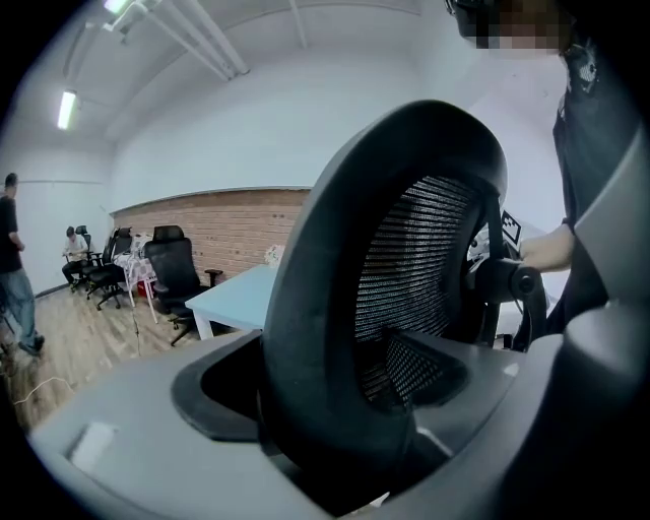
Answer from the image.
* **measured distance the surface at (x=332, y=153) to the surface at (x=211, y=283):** 174.6 centimeters
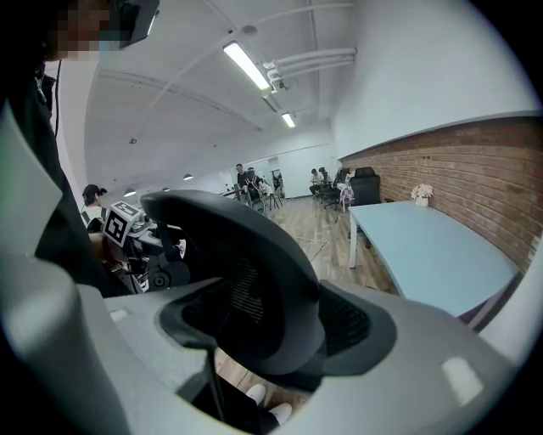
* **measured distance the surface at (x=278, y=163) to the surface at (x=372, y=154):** 423.6 centimeters
